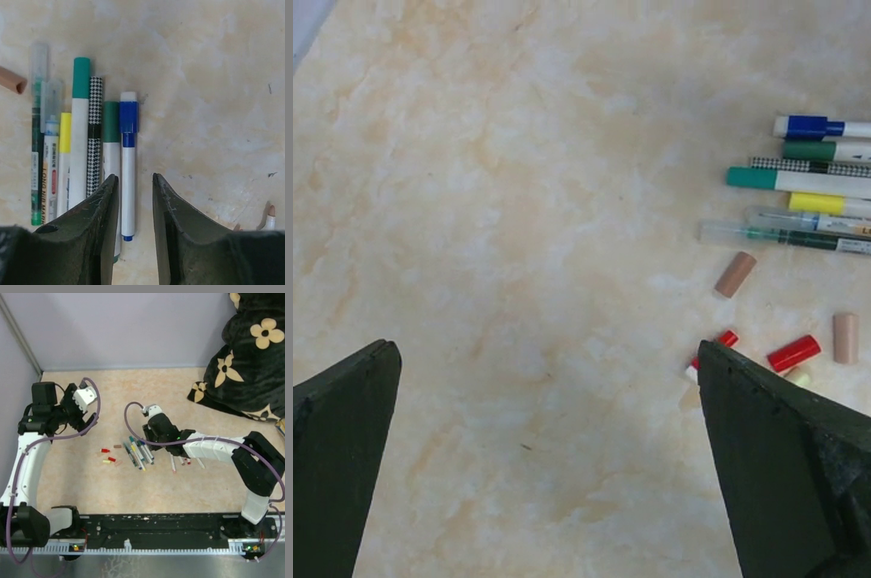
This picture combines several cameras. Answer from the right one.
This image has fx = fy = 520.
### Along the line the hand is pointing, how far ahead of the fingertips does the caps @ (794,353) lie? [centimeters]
I'd say 9.7 cm.

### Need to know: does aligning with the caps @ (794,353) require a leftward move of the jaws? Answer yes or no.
no

